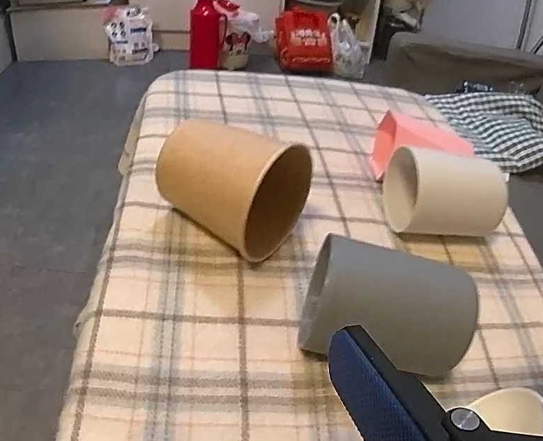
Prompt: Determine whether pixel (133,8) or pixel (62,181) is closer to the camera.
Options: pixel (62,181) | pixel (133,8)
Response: pixel (62,181)

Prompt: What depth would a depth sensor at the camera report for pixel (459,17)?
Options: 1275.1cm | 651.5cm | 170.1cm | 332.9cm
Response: 170.1cm

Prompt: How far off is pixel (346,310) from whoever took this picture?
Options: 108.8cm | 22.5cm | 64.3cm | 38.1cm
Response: 22.5cm

